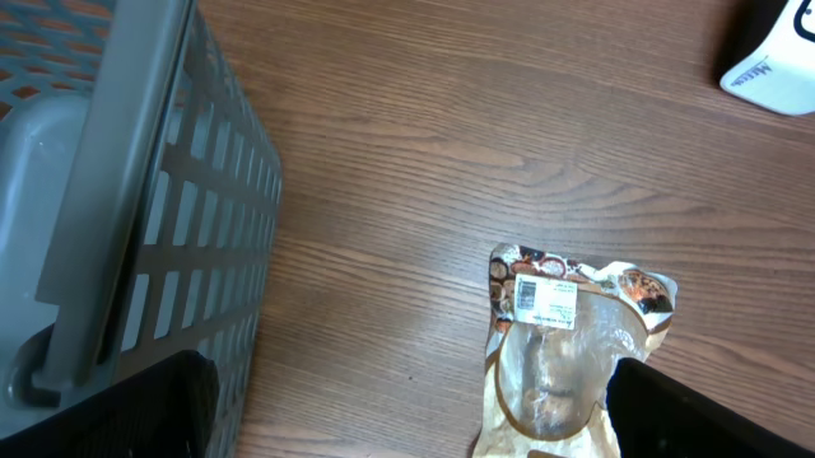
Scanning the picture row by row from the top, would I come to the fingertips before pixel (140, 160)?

No.

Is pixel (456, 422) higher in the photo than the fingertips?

No.

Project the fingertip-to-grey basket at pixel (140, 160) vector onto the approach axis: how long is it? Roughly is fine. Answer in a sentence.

Along where the gripper points, the separation between its tips and the grey basket is 0.03 m.

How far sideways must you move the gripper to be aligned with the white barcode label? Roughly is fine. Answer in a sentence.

For the fingers to line up with the white barcode label, the hand should shift 0.11 m to the right.

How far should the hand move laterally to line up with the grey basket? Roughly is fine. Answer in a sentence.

Centering the tool tip on the grey basket calls for a sideways translation of 0.07 m to the left.

